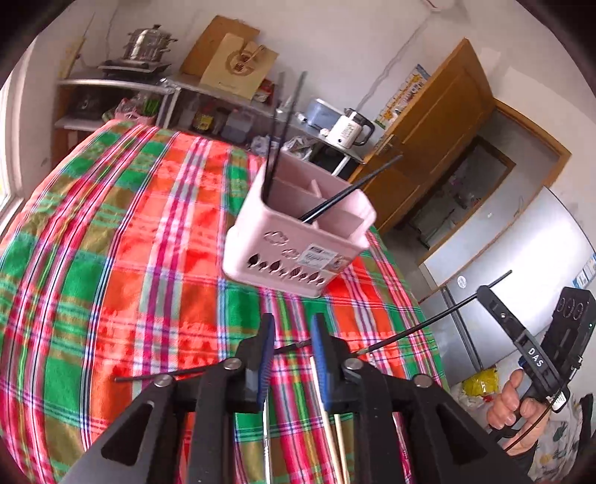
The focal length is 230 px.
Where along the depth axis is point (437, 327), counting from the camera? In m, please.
0.956
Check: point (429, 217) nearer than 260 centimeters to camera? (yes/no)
no
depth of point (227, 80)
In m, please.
0.882
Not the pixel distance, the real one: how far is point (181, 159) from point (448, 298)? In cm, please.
119.2
